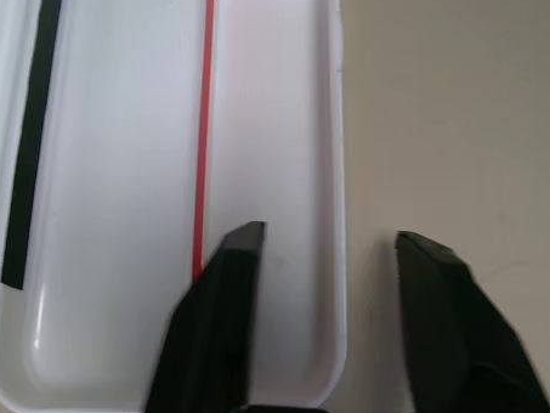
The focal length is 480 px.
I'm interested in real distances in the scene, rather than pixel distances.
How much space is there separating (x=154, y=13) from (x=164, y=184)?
5.6 centimetres

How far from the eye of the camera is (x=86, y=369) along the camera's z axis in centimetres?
12.2

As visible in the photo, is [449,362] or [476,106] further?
[476,106]

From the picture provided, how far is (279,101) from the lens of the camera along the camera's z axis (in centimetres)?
14.3

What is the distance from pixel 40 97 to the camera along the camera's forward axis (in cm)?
14.4

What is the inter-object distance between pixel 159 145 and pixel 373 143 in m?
0.061

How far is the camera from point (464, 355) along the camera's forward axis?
0.255 feet

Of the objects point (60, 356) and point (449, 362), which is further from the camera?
point (60, 356)

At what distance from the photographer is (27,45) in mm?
145

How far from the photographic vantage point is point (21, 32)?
0.144 metres

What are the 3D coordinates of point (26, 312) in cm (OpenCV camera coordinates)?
(-6.5, 2.8, 12.6)

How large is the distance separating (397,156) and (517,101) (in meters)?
0.040

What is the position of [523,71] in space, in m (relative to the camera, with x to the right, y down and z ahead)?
(0.074, -0.040, 0.142)

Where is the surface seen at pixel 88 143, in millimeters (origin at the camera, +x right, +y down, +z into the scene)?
(-54, -18, 141)

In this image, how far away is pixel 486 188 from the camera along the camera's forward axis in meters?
0.132

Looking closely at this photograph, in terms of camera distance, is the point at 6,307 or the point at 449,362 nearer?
the point at 449,362

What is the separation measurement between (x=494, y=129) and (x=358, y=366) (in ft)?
0.254

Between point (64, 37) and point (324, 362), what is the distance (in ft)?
0.405

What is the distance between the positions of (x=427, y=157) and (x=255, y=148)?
4.9 cm

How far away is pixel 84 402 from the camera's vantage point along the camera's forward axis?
12.0cm

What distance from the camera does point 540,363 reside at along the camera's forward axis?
11.6 centimetres
